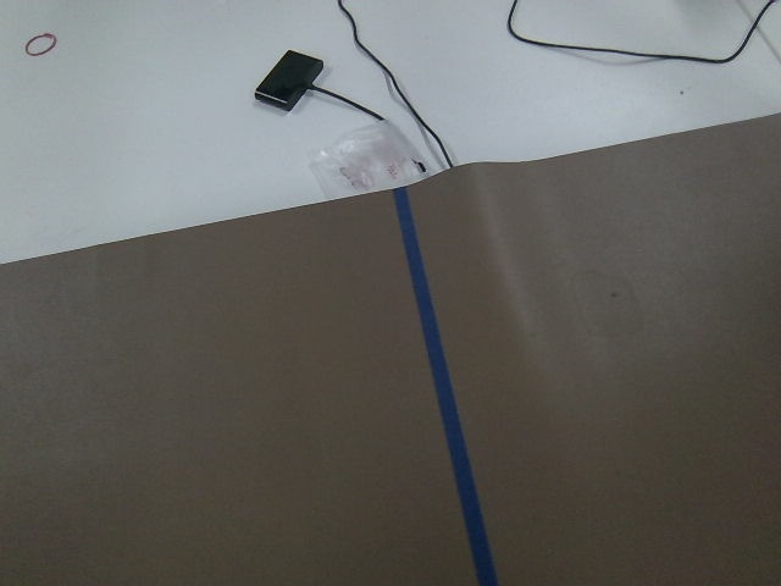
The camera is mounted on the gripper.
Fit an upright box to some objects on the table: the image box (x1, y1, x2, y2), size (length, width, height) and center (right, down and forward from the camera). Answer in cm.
1. black electronic adapter: [255, 50, 323, 111], [7.5, 4.4, 1.6], [-10.9, -22.9, 61.5] cm

